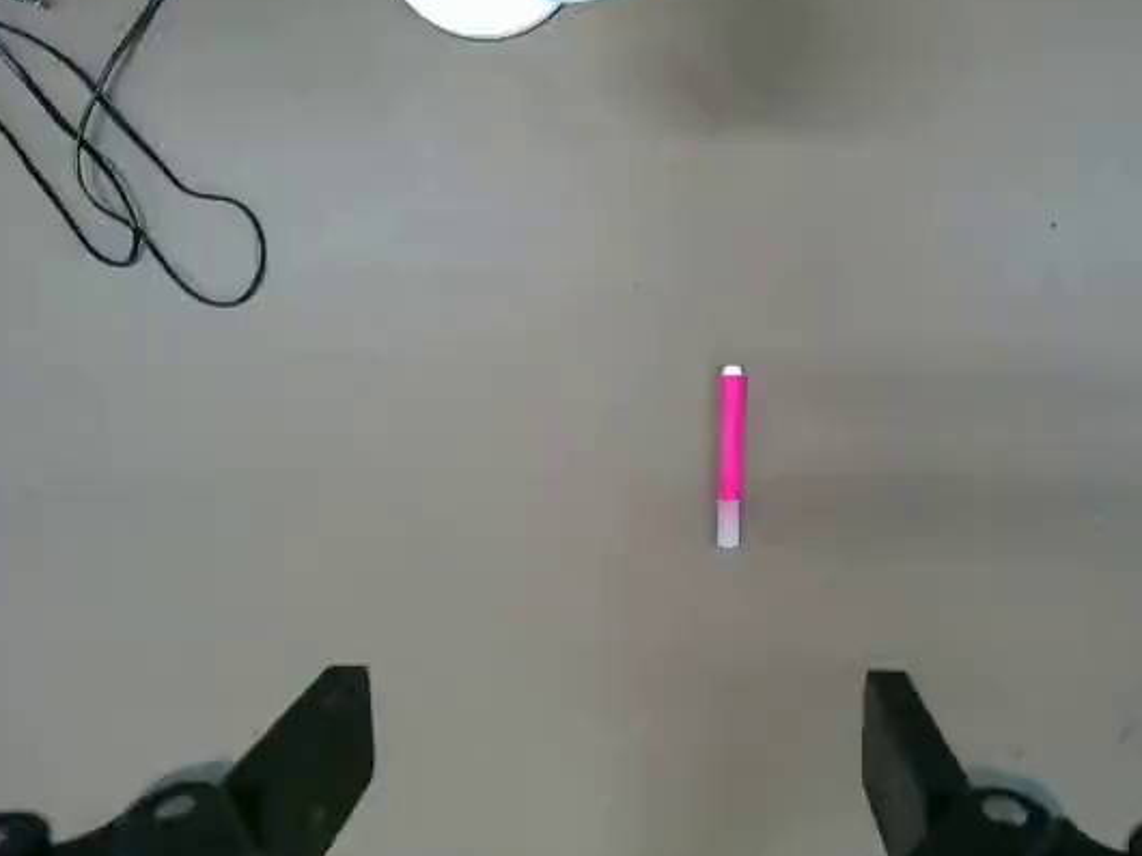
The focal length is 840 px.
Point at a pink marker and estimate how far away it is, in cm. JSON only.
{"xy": [733, 378], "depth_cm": 59.9}
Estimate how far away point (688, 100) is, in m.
0.577
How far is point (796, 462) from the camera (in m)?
0.613
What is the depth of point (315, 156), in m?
0.578
